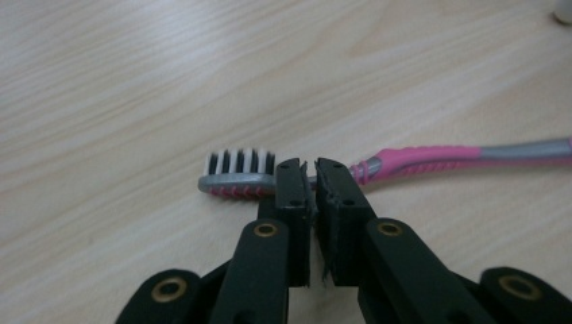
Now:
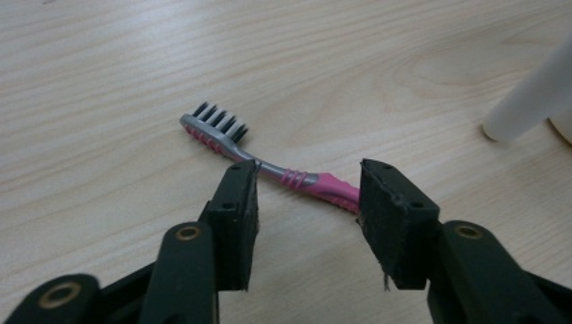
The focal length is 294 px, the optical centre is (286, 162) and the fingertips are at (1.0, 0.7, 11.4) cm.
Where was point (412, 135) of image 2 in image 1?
[475, 32]
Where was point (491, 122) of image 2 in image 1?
[563, 8]
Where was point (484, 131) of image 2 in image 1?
[557, 17]
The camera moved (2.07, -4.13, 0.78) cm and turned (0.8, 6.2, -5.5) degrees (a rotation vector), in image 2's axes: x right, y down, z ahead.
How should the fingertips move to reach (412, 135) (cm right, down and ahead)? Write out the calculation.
In image 1: (475, 32)
Lens distortion: small
Corrected for the turn = (475, 32) rotated by (-0.8, -6.2, 5.5) degrees = (442, 61)
Parallax in y = 61 - 135 = -74 px
Pixels from centre = 61 - 162 = -101 px
Depth = (focal length × move down - pixels from centre × move ahead) / parallax = (294 × (-4.13) - (-101) × 0.78) / (-74) = (-1214.22 - (-78.78)) / (-74) = -1135.44 / (-74) = 15.3 cm
Right of the camera = (x - centre x) × depth / focal length = (412 - 286) × 15.3 / 294 = 6.6 cm
Down from the camera = (y - centre y) × depth / focal length = (135 - 162) × 15.3 / 294 = -1.4 cm
From the fingertips = (right, down, depth) - fingertips = (6.6, -1.4, 15.3) - (1.0, 0.7, 11.4) = (5.6, -2.1, 3.9) cm
Between the fingers? no
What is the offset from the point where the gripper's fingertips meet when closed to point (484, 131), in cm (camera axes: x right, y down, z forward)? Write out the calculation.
In image 1: (557, 17)
Lens distortion: small
Corrected for the turn = (557, 17) rotated by (-0.8, -6.2, 5.5) degrees = (513, 57)
Parallax in y = 57 - 131 = -74 px
Pixels from centre = 57 - 162 = -105 px
Depth = (focal length × move down - pixels from centre × move ahead) / parallax = (294 × (-4.13) - (-105) × 0.78) / (-74) = (-1214.22 - (-81.9)) / (-74) = -1132.32 / (-74) = 15.3 cm
Right of the camera ≈ 10.5 cm
Down from the camera ≈ -1.6 cm
From the fingertips = (right, down, depth) - fingertips = (10.5, -1.6, 15.3) - (1.0, 0.7, 11.4) = (9.5, -2.3, 3.9) cm
Between the fingers? no
